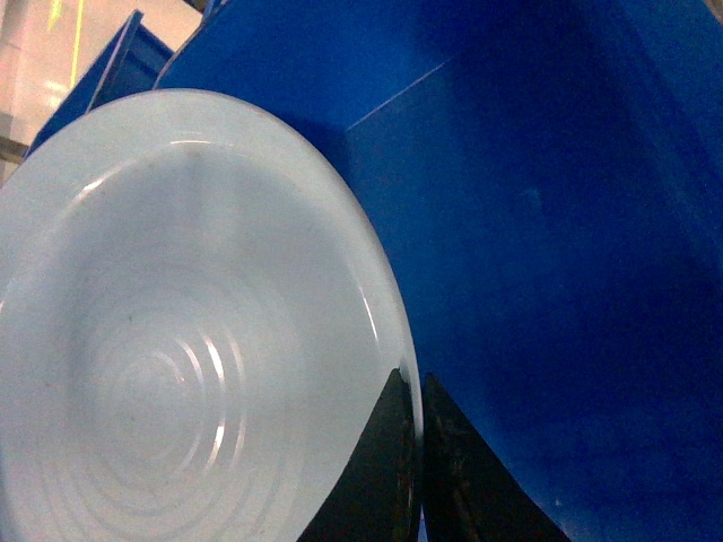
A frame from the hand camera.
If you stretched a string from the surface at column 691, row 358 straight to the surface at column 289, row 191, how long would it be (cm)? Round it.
I get 23 cm.

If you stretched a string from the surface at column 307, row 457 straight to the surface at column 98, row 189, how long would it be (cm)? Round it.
I get 11 cm.

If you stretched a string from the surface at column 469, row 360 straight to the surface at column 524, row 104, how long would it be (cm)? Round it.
I get 20 cm.

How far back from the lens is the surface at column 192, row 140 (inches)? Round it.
It's about 5 in away.

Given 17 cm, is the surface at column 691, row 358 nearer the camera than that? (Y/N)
N

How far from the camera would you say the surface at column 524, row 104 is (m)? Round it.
It's about 0.35 m away.

